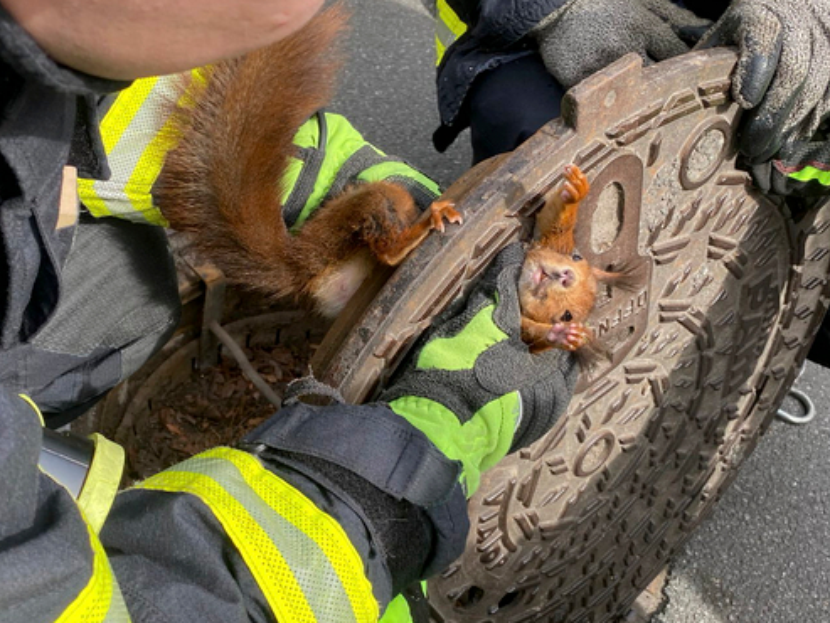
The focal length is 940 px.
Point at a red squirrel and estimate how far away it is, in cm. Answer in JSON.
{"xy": [563, 278], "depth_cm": 70.6}
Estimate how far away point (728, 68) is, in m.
0.718
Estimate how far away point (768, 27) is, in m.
0.718
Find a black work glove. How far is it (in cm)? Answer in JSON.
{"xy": [482, 378], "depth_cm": 66.5}
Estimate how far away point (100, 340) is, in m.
0.914
